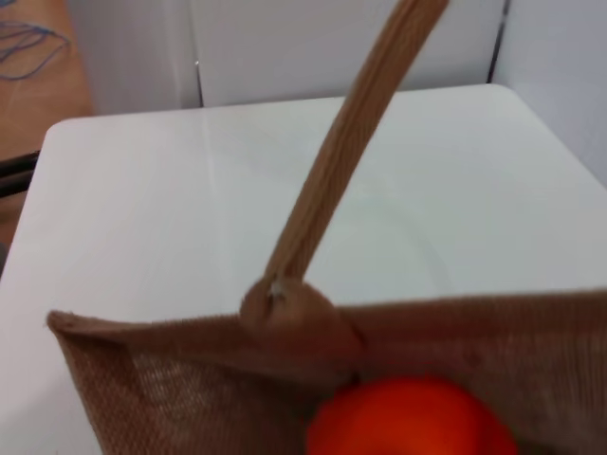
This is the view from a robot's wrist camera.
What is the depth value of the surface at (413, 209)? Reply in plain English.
It's about 587mm away.
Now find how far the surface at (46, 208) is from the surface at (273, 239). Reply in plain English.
About 236mm, straight-line.
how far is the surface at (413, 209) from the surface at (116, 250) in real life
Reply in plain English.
I get 294mm.
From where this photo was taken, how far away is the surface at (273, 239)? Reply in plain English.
Depth: 548mm.
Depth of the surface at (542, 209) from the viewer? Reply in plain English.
Depth: 587mm.
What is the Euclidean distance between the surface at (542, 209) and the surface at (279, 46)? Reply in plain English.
Around 381mm, point to point.
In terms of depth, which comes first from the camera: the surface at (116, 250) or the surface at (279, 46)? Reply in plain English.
The surface at (116, 250) is nearer.
